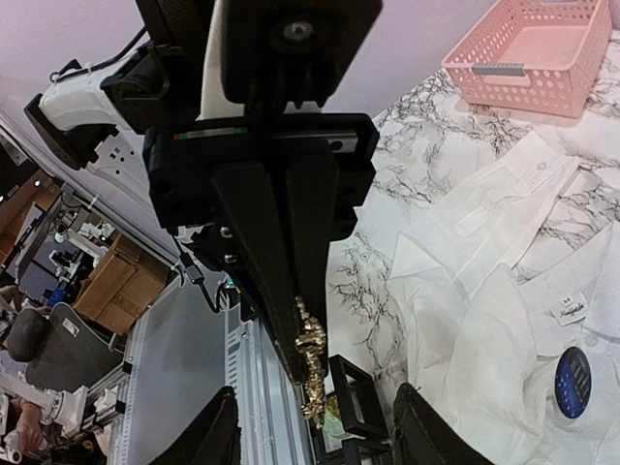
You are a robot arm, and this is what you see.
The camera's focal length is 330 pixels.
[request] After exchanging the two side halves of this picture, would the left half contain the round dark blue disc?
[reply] yes
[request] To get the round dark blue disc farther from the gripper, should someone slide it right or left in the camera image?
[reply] right
